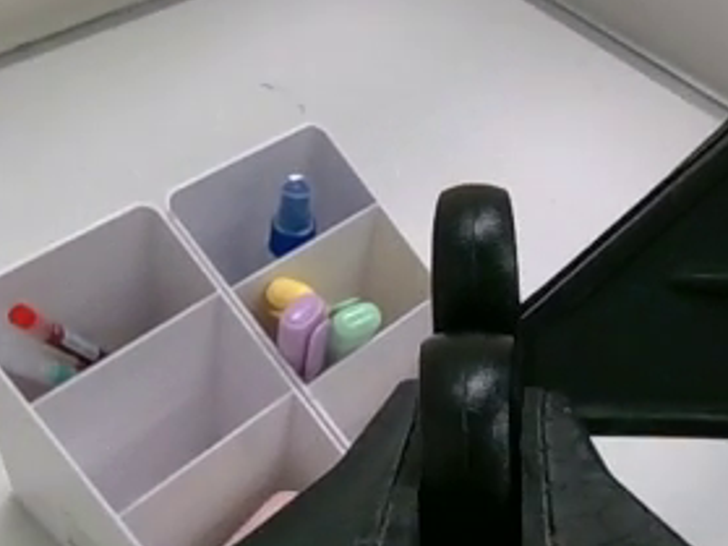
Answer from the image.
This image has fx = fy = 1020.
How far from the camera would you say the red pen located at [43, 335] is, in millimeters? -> 441 millimeters
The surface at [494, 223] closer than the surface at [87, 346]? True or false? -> true
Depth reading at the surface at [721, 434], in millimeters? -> 148 millimeters
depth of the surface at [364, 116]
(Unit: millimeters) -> 748 millimeters
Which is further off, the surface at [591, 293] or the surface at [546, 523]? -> the surface at [591, 293]
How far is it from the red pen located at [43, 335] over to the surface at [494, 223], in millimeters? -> 350 millimeters
